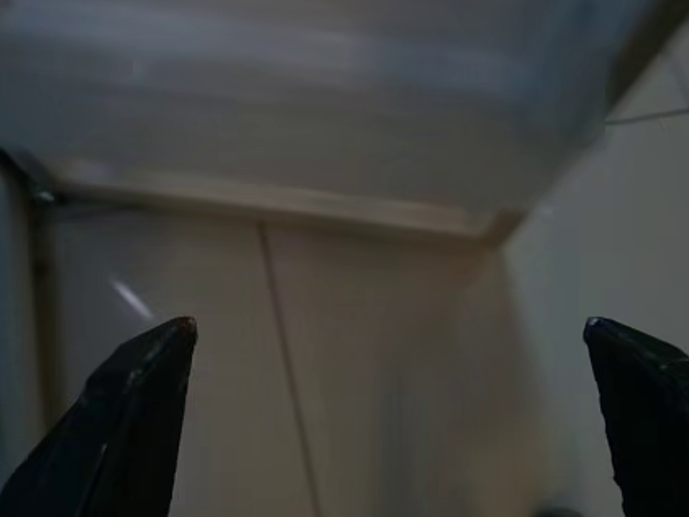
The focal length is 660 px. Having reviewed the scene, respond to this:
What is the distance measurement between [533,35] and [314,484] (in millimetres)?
486

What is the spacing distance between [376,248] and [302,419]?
0.217 metres

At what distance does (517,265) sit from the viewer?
0.790 metres

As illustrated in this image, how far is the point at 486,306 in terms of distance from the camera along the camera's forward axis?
30.48 inches

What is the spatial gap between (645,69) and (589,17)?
0.049m

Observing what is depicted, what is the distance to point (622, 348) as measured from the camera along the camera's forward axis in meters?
0.097

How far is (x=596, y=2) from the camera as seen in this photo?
37.3cm

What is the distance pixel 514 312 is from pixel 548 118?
15.43 inches

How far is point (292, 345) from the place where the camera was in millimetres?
734

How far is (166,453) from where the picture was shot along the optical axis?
93mm

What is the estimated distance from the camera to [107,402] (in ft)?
0.266

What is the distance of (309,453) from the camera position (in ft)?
2.279

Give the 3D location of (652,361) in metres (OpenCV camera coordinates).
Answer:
(0.042, 0.014, 0.089)

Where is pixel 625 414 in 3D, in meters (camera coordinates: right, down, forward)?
(0.041, 0.023, 0.095)

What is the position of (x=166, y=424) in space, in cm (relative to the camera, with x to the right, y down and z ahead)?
(-2.5, 2.4, 9.4)

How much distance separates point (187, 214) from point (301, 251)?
5.63 inches

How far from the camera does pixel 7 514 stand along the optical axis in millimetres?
67
